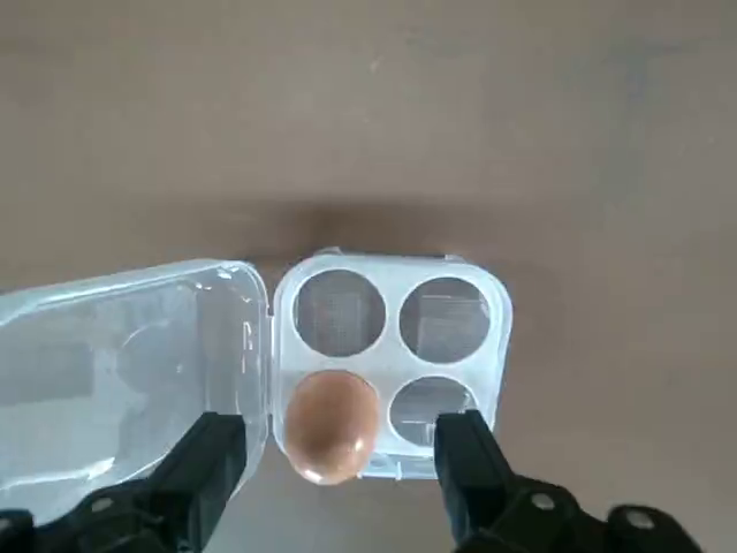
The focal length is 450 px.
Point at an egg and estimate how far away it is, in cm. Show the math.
Pixel: (331, 425)
Endpoints: (331, 370), (331, 484)
Span in the image = 484 − 370 = 114 px
Actual span ≈ 4.7 cm
Distance from the camera = focal length × actual span / span in the image = 450 × 4.7 / 114 = 18.6 cm
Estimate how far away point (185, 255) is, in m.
0.218
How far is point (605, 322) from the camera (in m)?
0.231
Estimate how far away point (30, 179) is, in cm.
20.8
